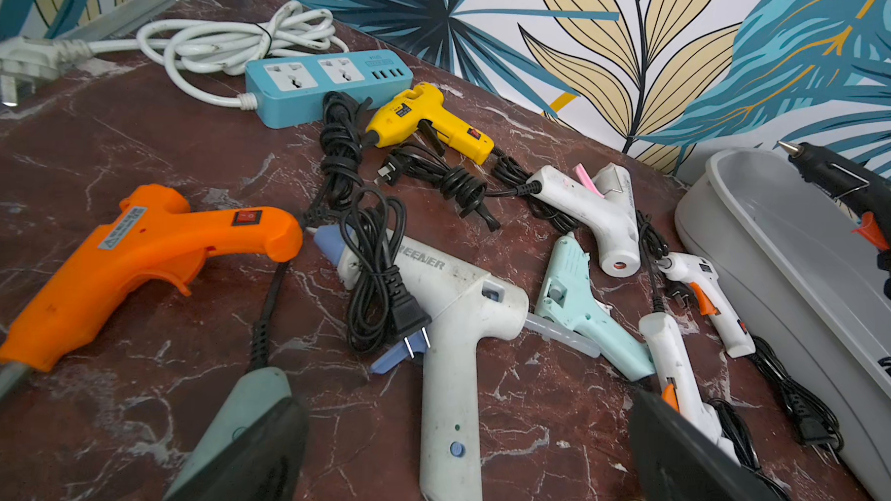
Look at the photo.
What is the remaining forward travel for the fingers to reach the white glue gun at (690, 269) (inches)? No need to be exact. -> Approximately 10 in
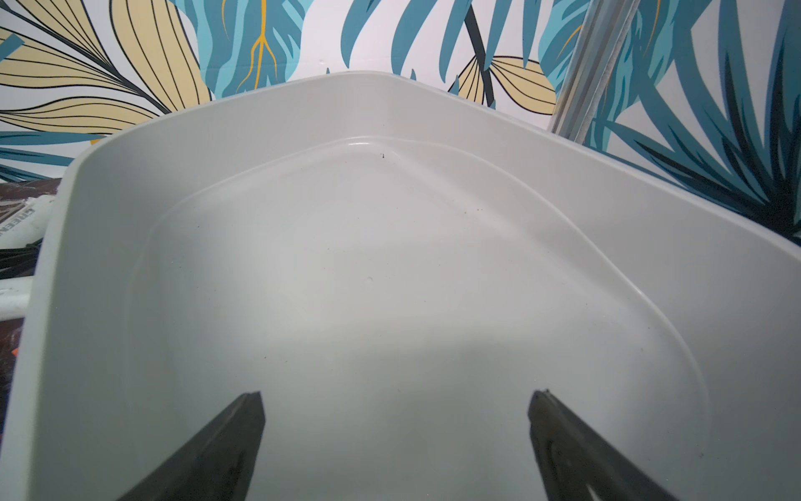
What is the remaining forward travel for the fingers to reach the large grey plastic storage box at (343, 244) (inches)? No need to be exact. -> Approximately 7 in
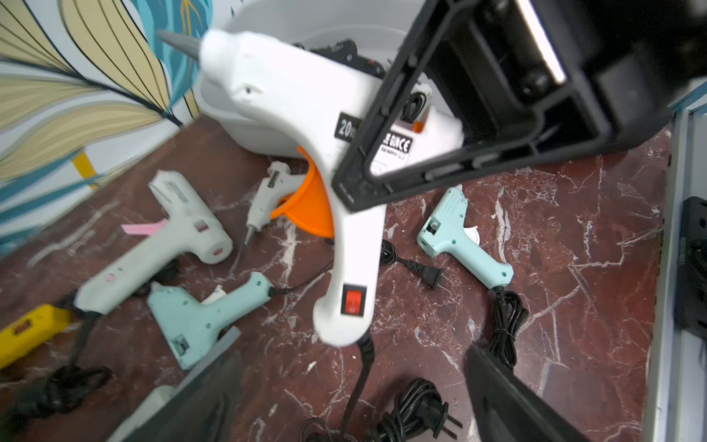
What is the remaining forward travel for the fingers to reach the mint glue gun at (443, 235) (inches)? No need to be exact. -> Approximately 8 in
